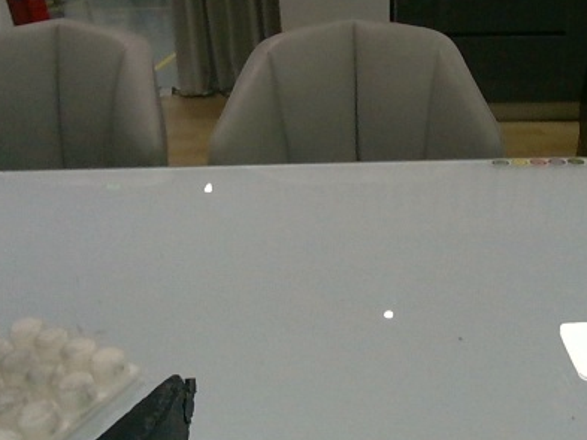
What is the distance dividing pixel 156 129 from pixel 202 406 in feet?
1.99

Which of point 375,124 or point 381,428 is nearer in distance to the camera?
point 381,428

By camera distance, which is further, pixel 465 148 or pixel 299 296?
pixel 465 148

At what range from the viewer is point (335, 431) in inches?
17.15

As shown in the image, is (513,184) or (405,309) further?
(513,184)

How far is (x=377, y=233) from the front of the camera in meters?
0.71

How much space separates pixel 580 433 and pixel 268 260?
14.75 inches

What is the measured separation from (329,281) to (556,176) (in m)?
0.41

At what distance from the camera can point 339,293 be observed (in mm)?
605

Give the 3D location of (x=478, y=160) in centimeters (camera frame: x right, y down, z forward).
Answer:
(28.7, -9.3, 90.0)

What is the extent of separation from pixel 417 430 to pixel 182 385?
1.217ft

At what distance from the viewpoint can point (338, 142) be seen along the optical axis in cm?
97.3

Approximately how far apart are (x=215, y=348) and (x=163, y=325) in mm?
67

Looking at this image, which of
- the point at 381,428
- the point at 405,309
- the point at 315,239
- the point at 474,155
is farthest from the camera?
the point at 474,155

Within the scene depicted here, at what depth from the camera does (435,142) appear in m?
0.94

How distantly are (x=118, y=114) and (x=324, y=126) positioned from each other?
1.079ft

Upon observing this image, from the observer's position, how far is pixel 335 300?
1.951 feet

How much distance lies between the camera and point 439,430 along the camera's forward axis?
1.402 feet

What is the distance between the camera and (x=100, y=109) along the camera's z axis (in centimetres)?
101.5

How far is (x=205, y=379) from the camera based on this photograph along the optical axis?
0.50m

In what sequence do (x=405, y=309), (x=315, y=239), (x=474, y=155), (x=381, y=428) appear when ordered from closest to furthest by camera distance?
(x=381, y=428) < (x=405, y=309) < (x=315, y=239) < (x=474, y=155)

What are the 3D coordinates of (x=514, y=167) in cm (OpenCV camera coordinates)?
(33.3, -7.9, 86.8)

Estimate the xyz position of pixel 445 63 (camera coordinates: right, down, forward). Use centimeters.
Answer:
(24.0, -24.6, 92.4)
